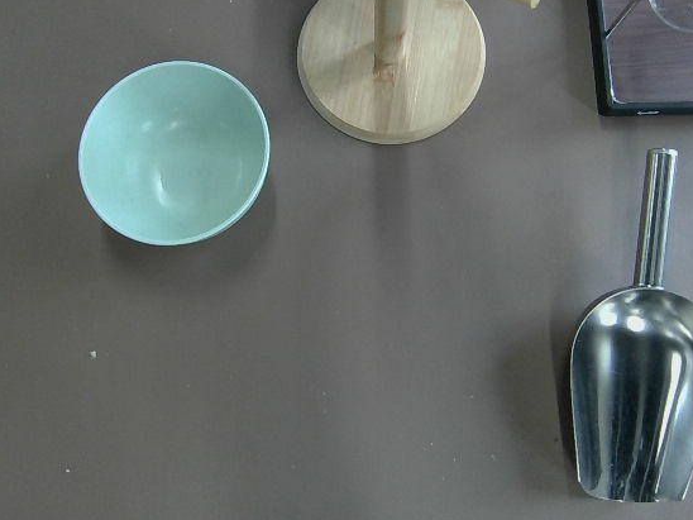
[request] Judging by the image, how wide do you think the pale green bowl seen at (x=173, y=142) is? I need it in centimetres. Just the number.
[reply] 13.3
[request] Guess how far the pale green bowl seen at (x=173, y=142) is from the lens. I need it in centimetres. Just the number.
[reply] 45.4
